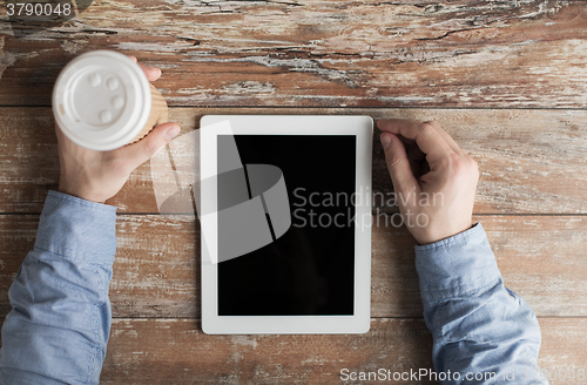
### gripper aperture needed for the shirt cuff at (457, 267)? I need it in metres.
0.083

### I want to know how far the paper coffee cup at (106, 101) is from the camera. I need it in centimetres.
36.2

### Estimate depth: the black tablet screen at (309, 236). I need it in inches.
19.4

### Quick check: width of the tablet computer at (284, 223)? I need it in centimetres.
19.0

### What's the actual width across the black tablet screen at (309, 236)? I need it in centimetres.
15.4

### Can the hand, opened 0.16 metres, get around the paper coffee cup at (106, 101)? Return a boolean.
true

